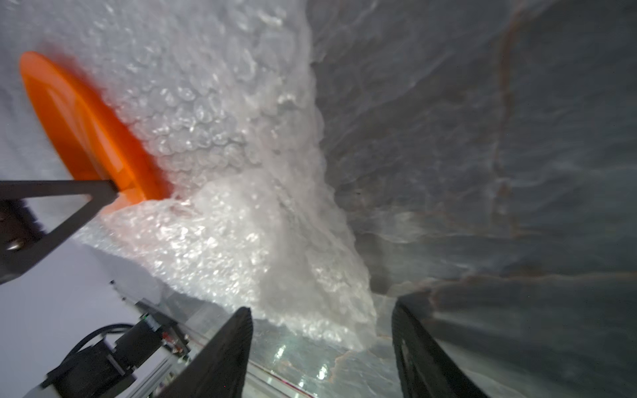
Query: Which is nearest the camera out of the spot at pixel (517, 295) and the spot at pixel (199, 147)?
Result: The spot at pixel (517, 295)
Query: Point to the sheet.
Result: (276, 240)
